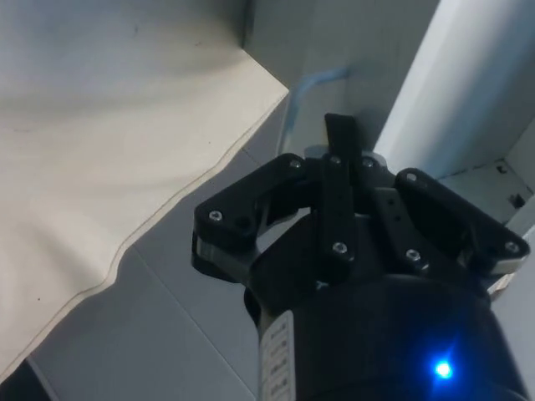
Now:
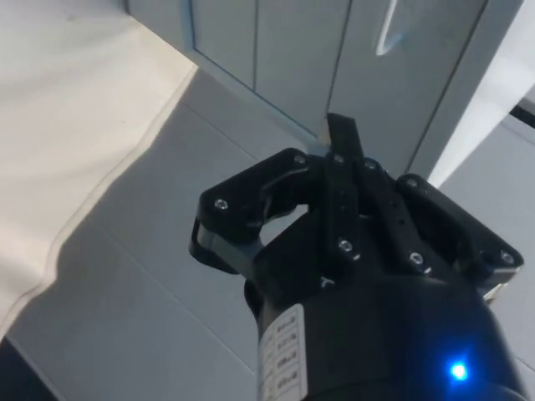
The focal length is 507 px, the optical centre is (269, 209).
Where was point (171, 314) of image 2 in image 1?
[185, 335]
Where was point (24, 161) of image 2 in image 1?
[122, 165]
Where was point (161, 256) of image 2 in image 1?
[183, 275]
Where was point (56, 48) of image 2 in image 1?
[178, 68]
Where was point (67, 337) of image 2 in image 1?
[76, 343]
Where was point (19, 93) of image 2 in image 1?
[138, 103]
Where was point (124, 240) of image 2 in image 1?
[148, 254]
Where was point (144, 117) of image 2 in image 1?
[225, 141]
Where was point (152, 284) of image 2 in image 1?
[170, 302]
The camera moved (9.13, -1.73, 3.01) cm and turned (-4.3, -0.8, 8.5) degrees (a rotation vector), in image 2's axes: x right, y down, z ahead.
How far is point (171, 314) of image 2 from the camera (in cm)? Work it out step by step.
In image 1: (185, 335)
Lens distortion: small
With the camera's turn undone = (185, 335) rotated by (4.3, 0.8, -8.5) degrees = (210, 305)
Shift in x = 210 − 171 = 39 px
Pixels from centre = 210 − 269 = -59 px
Depth = (focal length × move right − pixels from centre × move ahead) / shift = (507 × 9.13 − (-59) × 3.01) / 39 = (4628.91 − (-177.59)) / 39 = 4806.5 / 39 = 123.2 cm
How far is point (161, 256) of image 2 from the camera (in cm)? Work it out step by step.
In image 1: (183, 275)
Lens distortion: small
With the camera's turn undone = (183, 275) rotated by (4.3, 0.8, -8.5) degrees = (199, 248)
Shift in x = 199 − 161 = 38 px
Pixels from centre = 199 − 269 = -70 px
Depth = (focal length × move right − pixels from centre × move ahead) / shift = (507 × 9.13 − (-70) × 3.01) / 38 = (4628.91 − (-210.7)) / 38 = 4839.61 / 38 = 127.4 cm
